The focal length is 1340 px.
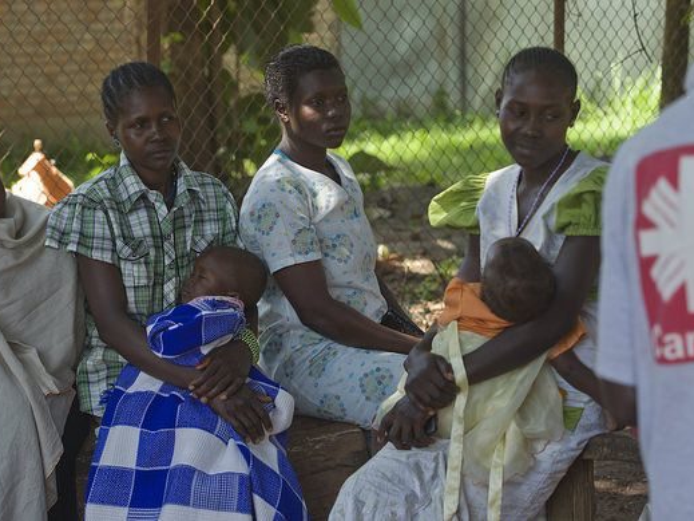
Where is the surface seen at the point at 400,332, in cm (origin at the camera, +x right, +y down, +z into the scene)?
(16, 21, 393)

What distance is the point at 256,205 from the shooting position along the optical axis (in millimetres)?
3814

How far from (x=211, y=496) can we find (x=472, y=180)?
3.46ft

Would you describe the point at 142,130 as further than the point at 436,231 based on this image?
No

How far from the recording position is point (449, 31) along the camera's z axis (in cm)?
1236

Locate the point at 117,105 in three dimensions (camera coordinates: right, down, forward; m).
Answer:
(-0.64, -0.43, 3.71)

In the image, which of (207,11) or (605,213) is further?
(207,11)

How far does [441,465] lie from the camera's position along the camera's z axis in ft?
10.7

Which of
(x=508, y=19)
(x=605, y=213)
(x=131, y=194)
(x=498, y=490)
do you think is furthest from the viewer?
(x=508, y=19)

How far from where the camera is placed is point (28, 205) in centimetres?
376

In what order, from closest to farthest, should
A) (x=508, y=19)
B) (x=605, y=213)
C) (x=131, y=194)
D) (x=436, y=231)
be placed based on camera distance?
(x=605, y=213) < (x=131, y=194) < (x=436, y=231) < (x=508, y=19)

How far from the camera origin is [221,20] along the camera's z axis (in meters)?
6.56

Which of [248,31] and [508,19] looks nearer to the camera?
[248,31]

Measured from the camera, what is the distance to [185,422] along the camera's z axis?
348 centimetres

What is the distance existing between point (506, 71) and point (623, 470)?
2192 millimetres

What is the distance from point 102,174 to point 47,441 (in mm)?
752

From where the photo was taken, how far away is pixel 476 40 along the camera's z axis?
1209 centimetres

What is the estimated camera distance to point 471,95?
12.0 metres

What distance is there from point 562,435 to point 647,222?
1.35 meters

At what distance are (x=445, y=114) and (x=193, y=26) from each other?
5.33 meters

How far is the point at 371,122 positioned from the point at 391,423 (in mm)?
8171

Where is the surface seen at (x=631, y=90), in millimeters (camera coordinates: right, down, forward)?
(2334, -1392, 11011)

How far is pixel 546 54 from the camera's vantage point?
10.7 ft
